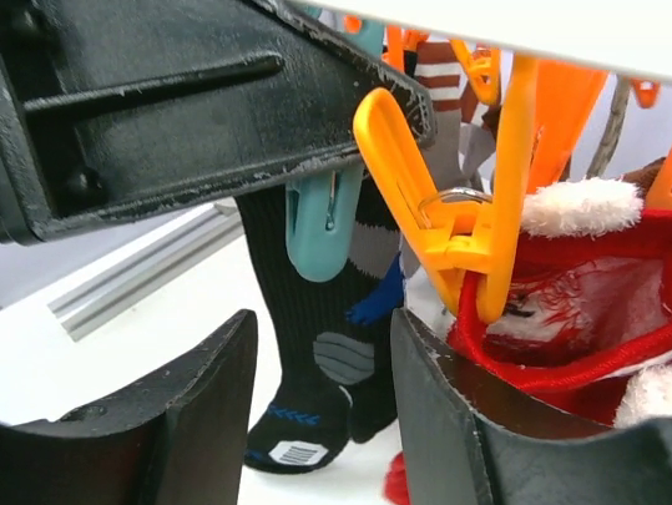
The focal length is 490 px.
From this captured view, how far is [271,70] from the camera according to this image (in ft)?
0.34

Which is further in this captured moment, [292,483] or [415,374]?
[292,483]

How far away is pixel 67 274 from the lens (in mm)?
681

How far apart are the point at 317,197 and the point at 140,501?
7.2 cm

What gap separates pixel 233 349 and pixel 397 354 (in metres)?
0.05

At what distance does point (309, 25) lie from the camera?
0.332 feet

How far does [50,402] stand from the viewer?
1.706 ft

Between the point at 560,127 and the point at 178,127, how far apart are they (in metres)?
0.13

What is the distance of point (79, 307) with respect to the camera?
22.62 inches

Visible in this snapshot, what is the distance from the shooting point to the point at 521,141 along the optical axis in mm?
91

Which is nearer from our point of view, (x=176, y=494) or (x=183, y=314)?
(x=176, y=494)

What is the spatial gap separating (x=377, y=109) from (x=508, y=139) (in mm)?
27

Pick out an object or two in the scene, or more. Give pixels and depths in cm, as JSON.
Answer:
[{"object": "teal clip", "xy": [324, 225], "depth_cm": 11.8}]

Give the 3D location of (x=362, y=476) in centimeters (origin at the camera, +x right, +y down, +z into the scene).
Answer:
(2.5, 21.1, 45.6)

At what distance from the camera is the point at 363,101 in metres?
0.10

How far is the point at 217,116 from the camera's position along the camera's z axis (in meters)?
0.10

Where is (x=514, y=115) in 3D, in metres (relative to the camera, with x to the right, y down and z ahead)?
(0.033, -0.025, 0.089)

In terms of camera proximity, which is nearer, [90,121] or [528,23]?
[528,23]
